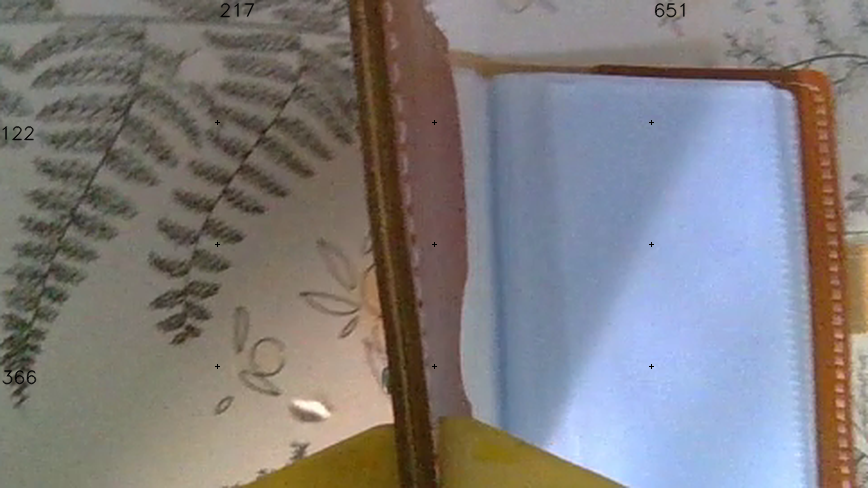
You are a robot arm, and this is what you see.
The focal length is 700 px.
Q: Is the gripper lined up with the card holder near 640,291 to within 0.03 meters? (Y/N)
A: N
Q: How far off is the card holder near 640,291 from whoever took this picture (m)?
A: 0.136 meters
